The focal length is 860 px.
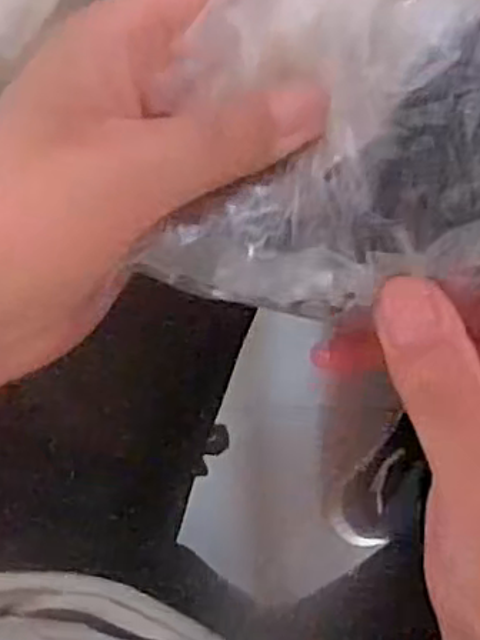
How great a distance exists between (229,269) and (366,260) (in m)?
0.03

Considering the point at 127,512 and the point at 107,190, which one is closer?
the point at 107,190

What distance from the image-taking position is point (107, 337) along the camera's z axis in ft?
1.58

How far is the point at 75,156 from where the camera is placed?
201 millimetres

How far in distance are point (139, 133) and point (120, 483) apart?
0.31 meters

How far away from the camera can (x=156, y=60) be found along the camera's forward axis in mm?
212

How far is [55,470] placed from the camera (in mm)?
476

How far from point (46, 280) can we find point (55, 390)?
27.7 cm

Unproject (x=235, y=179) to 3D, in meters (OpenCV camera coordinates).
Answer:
(-0.002, -0.034, 0.210)

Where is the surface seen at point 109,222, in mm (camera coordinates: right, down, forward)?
(-32, -24, 206)

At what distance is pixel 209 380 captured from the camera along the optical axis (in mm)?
492

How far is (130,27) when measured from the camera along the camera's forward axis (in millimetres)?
209

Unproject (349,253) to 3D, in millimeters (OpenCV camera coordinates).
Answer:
(25, -15, 200)

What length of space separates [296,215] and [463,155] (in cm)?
3.9

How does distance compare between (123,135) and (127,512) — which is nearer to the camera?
(123,135)

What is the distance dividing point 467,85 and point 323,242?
4.5 cm

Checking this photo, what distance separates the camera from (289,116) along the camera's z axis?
20.7 centimetres

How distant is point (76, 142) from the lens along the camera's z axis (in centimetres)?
20.2

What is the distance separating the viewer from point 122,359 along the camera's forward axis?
48.3 cm

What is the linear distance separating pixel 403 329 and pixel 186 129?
0.07m

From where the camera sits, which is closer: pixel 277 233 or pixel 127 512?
pixel 277 233
